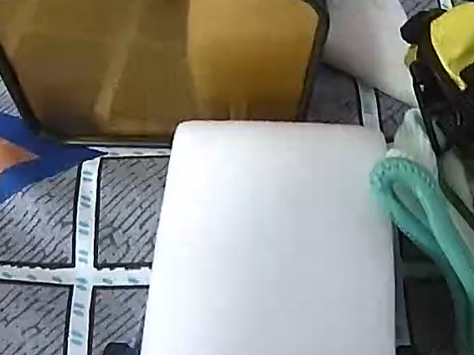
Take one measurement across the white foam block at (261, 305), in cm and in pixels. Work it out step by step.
Physical size ≈ 4.9 cm
Edge pixels: (148, 300), (394, 312)
Size in pixels = √((394 - 148)² + (312 - 300)²) = 246 px
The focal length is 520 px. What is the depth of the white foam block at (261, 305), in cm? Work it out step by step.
Depth = focal length · physical size / size in pixels = 520 · 4.9 / 246 = 10.4 cm
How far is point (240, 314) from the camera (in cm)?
9.7
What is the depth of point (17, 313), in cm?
12.3
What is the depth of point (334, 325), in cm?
9.7
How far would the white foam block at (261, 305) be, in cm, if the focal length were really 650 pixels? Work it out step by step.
Depth = focal length · physical size / size in pixels = 650 · 4.9 / 246 = 12.9 cm
